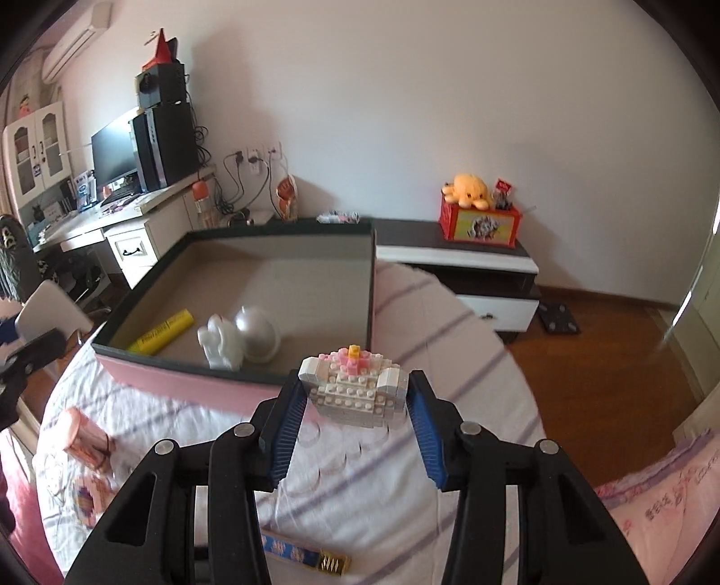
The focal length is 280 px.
Of the red box near column 482, row 223 and the pale dome near column 259, row 335, the lower depth value goes to the pale dome.
Of the low cabinet near column 455, row 259 and the white figurine near column 221, row 344, the one in front from the camera's view is the white figurine.
The extra depth of the yellow tube near column 162, row 338 over the surface at column 360, row 461 is 77 mm.
Seen from the camera, the surface at column 213, row 330 lies at a depth of 205 mm.
